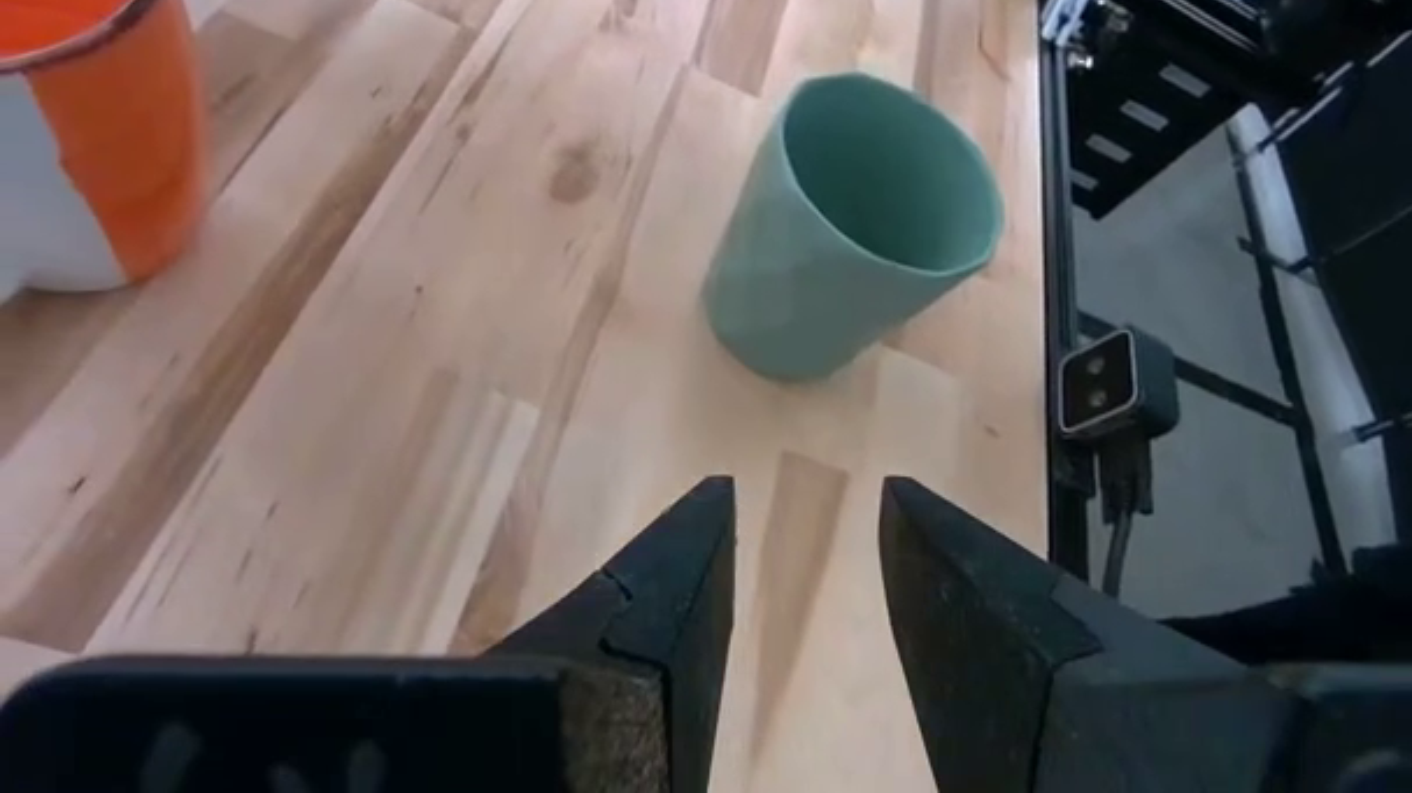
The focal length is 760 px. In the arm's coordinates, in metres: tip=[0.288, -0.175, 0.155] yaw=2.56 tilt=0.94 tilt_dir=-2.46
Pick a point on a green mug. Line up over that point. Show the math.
Green mug: pixel (866, 180)
Spot straight below the gripper: (584, 682)
Gap right in the picture ≈ 0.080 m
Gap up in the picture ≈ 0.188 m
Picture right, in the arm's axes = (cos(yaw), sin(yaw)) = (cos(2.56), sin(2.56)) = (-0.836, 0.549)
Picture up, in the arm's axes = (-sin(yaw), cos(yaw)) = (-0.549, -0.836)
Move = gap right · picture right + gap up · picture up = 0.080 · (-0.836, 0.549) + 0.188 · (-0.549, -0.836) = (-0.170, -0.113) m
New position = tip + move = (0.288, -0.175) + (-0.170, -0.113) = (0.118, -0.288) m
Distance to move = √((-0.170)² + (-0.113)²) = 0.204 m
Lined up already (within 0.02 m)? 0.204 ≥ 0.02, so no
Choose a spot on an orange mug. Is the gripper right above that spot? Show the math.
Orange mug: pixel (101, 75)
Spot straight below the gripper: (584, 682)
Gap right in the picture ≈ -0.145 m
Gap up in the picture ≈ 0.110 m
Picture right, in the arm's axes = (cos(yaw), sin(yaw)) = (cos(2.56), sin(2.56)) = (-0.836, 0.549)
Picture up, in the arm's axes = (-sin(yaw), cos(yaw)) = (-0.549, -0.836)
Move = gap right · picture right + gap up · picture up = -0.145 · (-0.836, 0.549) + 0.110 · (-0.549, -0.836) = (0.061, -0.172) m
New position = tip + move = (0.288, -0.175) + (0.061, -0.172) = (0.349, -0.347) m
Distance to move = √(0.061² + (-0.172)²) = 0.182 m
Lined up (within 0.02 m)? 0.182 ≥ 0.02, so no
